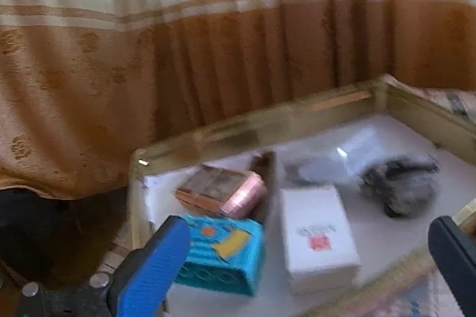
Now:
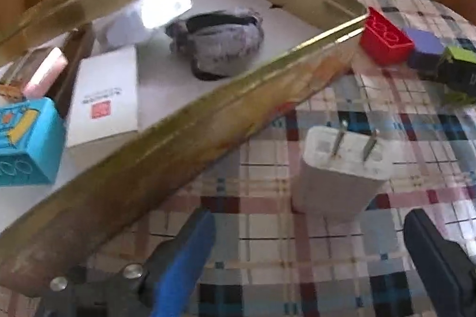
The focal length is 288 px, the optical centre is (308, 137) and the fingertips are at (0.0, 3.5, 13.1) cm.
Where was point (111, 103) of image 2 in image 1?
[329, 238]
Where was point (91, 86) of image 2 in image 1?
[303, 219]
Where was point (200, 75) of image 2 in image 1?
[391, 214]
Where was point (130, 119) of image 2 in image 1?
[352, 254]
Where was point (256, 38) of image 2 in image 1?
[438, 183]
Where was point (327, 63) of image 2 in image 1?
out of view
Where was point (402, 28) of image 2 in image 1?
out of view
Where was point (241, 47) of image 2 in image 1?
[430, 193]
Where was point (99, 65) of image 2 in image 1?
[304, 200]
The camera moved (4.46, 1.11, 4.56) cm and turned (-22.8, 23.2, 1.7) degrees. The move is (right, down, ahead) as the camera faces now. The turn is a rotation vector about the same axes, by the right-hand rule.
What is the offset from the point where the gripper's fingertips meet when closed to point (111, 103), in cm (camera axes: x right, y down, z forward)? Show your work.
In image 1: (329, 238)
Lens distortion: too large to triangulate
Estimated depth ≈ 12.1 cm
Right of the camera ≈ -10.0 cm
Down from the camera ≈ -1.7 cm
Offset = (right, down, depth) − fingertips = (-10.0, -1.7, 12.1) − (0.0, 3.5, 13.1) = (-10.0, -5.2, -1.0) cm
If I closed now, would that point be between the fingertips? no
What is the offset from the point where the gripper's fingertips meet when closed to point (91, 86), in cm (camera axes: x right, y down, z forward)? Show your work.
In image 1: (303, 219)
Lens distortion: too large to triangulate
Estimated depth ≈ 12.5 cm
Right of the camera ≈ -12.0 cm
Down from the camera ≈ -2.8 cm
Offset = (right, down, depth) − fingertips = (-12.0, -2.8, 12.5) − (0.0, 3.5, 13.1) = (-12.0, -6.3, -0.6) cm
If I closed now, would that point be between the fingertips? no
